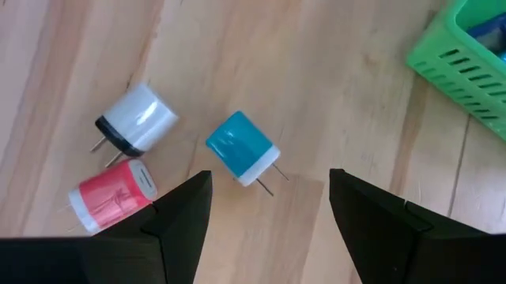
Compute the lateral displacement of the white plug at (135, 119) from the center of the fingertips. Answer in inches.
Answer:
Should be 3.0 in to the left.
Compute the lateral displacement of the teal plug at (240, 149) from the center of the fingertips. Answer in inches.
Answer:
Should be 0.7 in to the left.
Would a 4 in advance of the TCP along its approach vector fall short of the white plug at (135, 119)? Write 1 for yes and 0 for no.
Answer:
0
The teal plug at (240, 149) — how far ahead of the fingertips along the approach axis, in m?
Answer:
The teal plug at (240, 149): 0.036 m.
